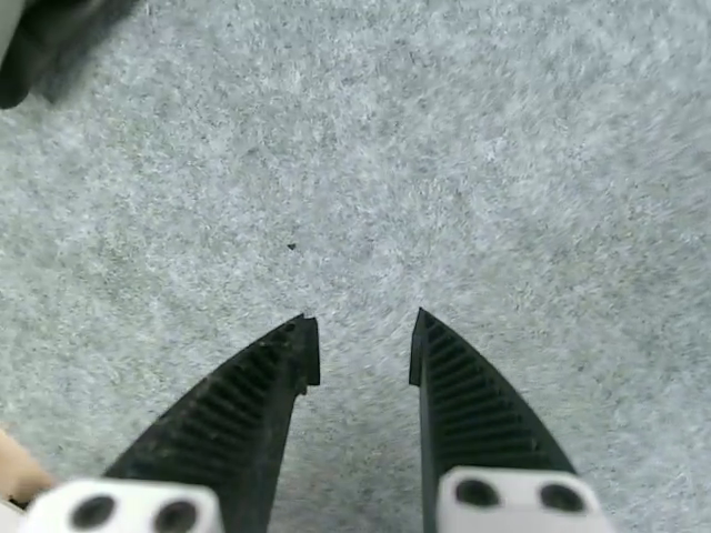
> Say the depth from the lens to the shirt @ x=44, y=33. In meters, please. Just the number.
0.164
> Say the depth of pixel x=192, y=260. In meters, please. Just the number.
0.208
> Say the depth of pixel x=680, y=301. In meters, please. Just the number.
0.225
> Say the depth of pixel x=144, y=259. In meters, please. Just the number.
0.207
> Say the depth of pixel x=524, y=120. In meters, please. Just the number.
0.192
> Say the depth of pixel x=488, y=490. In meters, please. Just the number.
0.076
